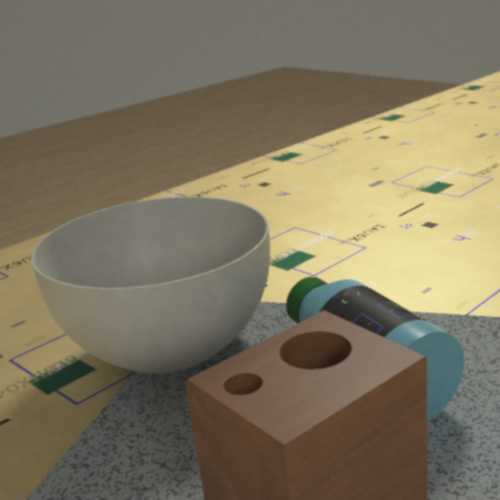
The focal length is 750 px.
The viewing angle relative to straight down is 67°.
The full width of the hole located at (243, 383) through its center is 1.4 centimetres.
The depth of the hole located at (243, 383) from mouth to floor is 0.7 centimetres.
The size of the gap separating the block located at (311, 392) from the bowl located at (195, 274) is 8.4 centimetres.
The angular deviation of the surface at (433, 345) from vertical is 0°.
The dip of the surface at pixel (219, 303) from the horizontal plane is 83°.
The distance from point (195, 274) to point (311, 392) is 24.8 centimetres.
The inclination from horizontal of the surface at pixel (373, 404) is 90°.
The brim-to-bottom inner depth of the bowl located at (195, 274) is 6.4 centimetres.
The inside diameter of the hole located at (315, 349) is 2.8 centimetres.
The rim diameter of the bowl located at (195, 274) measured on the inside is 13.1 centimetres.
